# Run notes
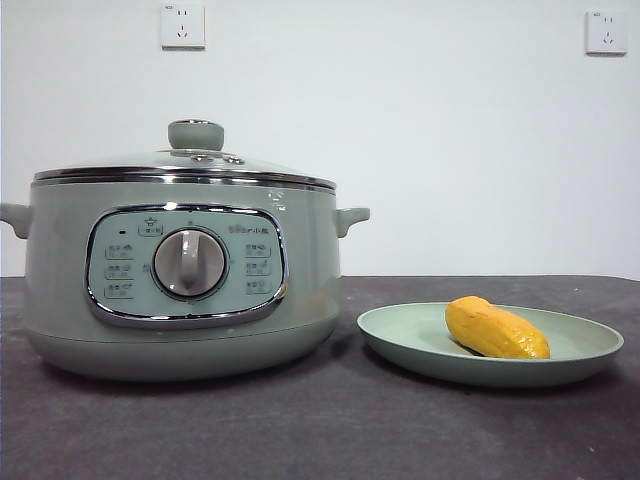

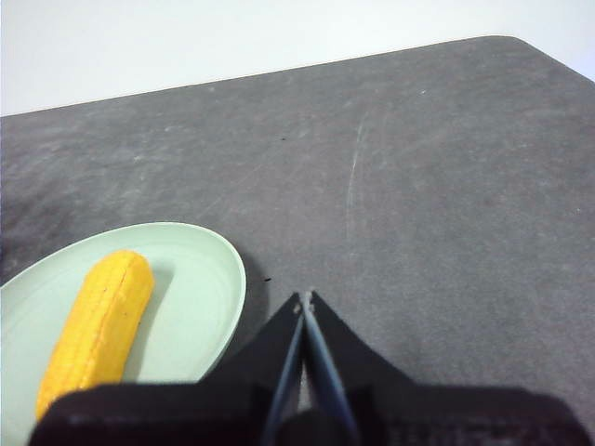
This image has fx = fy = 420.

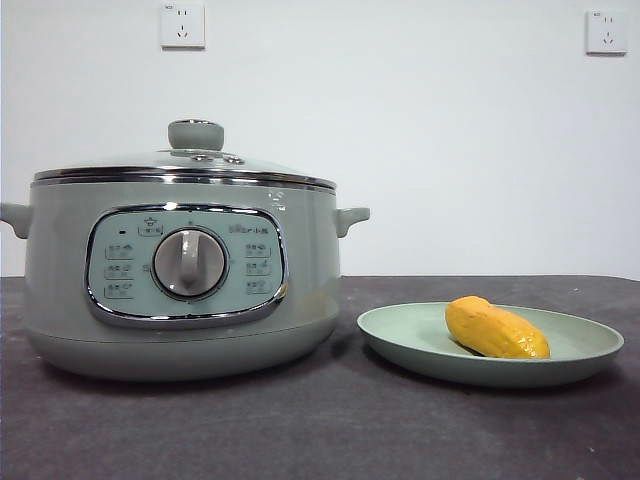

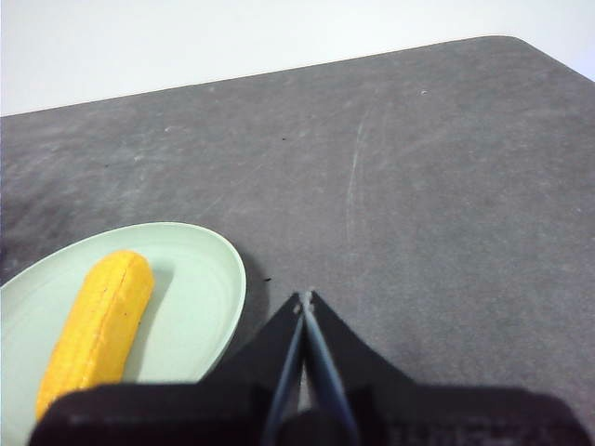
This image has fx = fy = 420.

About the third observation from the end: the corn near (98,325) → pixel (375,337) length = 165 mm
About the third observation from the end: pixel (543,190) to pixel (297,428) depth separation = 267 mm
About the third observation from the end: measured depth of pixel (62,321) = 304 mm
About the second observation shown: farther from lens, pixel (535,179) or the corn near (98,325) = pixel (535,179)
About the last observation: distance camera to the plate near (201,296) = 303 mm
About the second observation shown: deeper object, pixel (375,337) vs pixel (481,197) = pixel (481,197)
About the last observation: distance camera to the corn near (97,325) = 248 mm
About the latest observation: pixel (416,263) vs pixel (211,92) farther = pixel (211,92)
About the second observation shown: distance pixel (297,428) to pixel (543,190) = 339 mm
